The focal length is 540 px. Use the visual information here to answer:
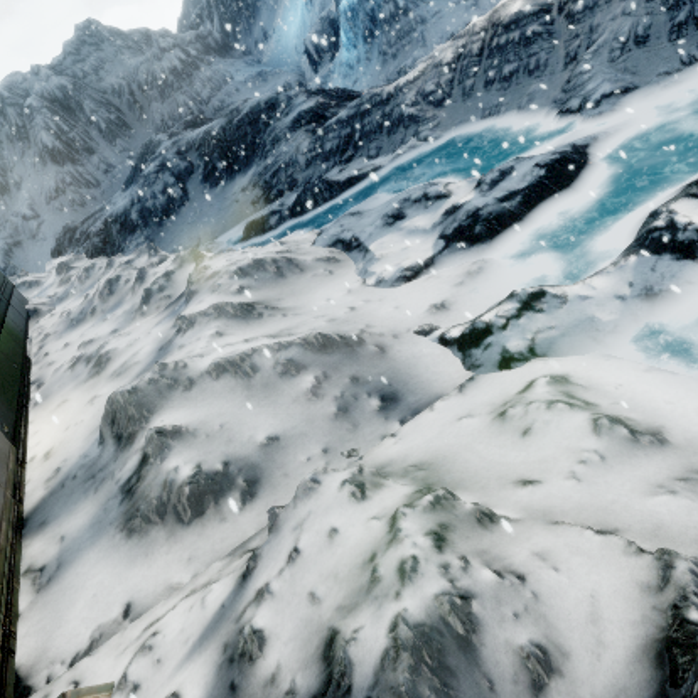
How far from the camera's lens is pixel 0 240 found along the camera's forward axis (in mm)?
29351

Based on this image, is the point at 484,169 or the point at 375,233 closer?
the point at 375,233

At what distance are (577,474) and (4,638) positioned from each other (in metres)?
4.90

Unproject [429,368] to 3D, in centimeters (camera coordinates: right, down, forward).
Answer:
(85, 18, 621)

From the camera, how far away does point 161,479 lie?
5544 millimetres

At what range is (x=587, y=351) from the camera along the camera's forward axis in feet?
18.4

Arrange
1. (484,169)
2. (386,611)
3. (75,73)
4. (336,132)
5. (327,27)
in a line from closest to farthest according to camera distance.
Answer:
(386,611) < (484,169) < (336,132) < (327,27) < (75,73)

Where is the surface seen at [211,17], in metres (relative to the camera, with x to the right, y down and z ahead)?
(-12.07, -29.24, 43.47)

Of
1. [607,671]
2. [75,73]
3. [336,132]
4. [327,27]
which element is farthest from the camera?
[75,73]

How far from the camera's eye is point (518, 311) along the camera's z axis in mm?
6080

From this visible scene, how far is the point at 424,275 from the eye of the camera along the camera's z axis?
814cm

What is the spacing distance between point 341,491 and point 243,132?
17.2 m

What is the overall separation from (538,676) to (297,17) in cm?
3979

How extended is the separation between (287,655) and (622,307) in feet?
14.6

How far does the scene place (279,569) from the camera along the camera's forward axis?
12.5 feet

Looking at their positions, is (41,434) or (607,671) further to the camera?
(41,434)

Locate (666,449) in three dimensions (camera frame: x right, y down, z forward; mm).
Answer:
(2099, 639, 4046)

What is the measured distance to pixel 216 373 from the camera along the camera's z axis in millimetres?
6719

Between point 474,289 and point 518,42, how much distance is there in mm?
8056

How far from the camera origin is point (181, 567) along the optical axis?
4.93 m

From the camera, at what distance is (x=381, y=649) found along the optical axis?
2.95m

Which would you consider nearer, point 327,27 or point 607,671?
point 607,671

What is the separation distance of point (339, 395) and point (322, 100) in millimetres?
14109
